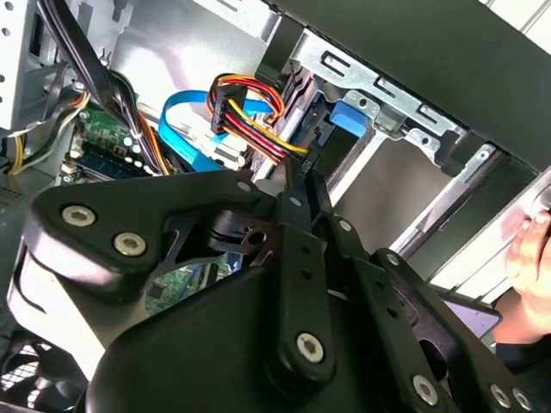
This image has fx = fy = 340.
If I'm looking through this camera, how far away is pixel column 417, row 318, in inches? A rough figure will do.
4

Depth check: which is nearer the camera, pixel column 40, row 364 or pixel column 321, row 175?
pixel column 321, row 175

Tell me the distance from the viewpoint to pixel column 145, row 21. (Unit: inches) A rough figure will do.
11

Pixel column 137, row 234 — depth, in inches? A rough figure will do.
3

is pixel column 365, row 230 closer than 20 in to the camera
yes

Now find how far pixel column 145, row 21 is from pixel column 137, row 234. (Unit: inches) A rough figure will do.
10

